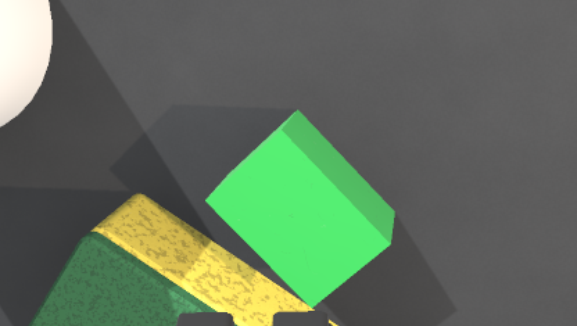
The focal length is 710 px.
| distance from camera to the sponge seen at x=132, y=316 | 0.210 metres. |
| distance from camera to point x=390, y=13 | 0.211 metres. |
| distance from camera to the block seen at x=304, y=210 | 0.206 metres. |
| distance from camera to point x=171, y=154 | 0.238 metres. |
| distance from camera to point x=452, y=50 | 0.211 metres. |
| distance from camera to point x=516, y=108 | 0.212 metres. |
